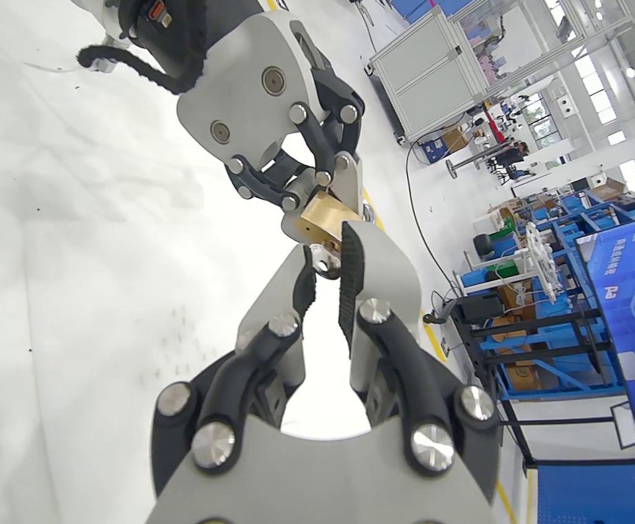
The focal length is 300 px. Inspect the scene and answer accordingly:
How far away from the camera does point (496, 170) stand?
637.4 cm

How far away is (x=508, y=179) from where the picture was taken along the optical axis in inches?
248.50

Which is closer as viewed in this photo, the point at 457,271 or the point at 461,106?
the point at 461,106

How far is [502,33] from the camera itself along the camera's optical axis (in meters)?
2.441

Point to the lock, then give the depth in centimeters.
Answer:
[319,221], 14.8 centimeters

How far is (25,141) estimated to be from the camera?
235mm

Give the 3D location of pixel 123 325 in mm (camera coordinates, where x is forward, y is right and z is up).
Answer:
(258, -169, -56)

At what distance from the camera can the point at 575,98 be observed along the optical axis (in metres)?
5.064

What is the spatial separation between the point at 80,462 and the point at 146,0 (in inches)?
11.83

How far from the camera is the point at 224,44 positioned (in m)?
0.120

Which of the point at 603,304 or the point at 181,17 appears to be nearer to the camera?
the point at 181,17

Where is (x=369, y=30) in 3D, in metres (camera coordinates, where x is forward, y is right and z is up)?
(3.669, 0.709, 3.060)

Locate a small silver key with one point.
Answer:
(322,266)

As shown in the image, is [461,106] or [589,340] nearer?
[589,340]

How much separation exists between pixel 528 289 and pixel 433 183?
1.548 meters

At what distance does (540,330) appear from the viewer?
2.342m

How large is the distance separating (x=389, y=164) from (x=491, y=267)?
5.246ft

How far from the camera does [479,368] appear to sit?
232.8 centimetres

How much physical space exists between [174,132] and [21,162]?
16.0 cm
